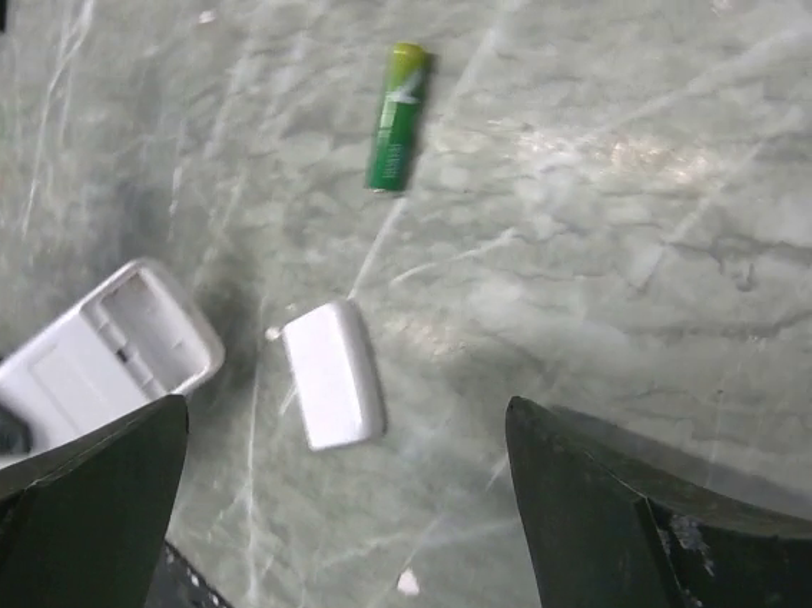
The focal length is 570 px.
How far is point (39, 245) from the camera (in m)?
0.386
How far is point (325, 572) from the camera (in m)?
0.218
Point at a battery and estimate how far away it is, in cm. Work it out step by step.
Position in the image: (408, 60)
Opposite edges: (385, 190), (413, 45)
Apparent span = √((413 − 385)² + (190 − 45)²) = 148 px
Actual span ≈ 4.3 cm
Distance from the camera = focal length × actual span ÷ apparent span = 570 × 4.3 ÷ 148 = 16.6 cm
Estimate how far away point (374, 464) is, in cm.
19.7
